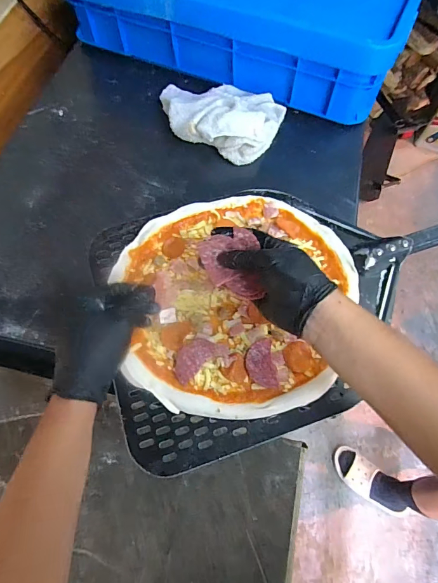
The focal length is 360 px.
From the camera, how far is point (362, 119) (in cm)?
63.0

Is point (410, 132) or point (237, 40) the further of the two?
point (410, 132)

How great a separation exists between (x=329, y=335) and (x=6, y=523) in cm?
31.4

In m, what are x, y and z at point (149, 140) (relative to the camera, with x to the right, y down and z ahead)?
(-0.122, -0.264, 0.630)

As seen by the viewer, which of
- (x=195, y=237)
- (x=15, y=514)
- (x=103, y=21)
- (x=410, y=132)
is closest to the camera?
(x=15, y=514)

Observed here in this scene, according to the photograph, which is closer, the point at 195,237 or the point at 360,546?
the point at 195,237

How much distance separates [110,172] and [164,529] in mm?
545

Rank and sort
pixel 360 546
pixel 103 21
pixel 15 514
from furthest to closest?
pixel 360 546 > pixel 103 21 > pixel 15 514

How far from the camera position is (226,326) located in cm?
47.0

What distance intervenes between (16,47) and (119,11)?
24.0cm

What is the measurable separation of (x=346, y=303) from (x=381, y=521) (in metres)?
1.342

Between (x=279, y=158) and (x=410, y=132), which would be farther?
(x=410, y=132)

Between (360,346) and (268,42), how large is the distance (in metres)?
0.516

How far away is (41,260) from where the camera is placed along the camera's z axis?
20.37 inches

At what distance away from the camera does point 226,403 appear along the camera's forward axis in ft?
1.381

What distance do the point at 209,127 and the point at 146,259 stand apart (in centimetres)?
24.1

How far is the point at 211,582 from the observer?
0.474 meters

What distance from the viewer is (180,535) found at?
1.615ft

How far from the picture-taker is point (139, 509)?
0.503 metres

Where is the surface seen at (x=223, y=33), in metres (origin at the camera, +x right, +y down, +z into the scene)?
(0.007, -0.425, 0.593)

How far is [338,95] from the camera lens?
59.7 centimetres

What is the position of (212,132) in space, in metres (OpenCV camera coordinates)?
(-0.010, -0.251, 0.566)

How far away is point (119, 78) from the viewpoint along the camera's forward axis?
2.280 feet
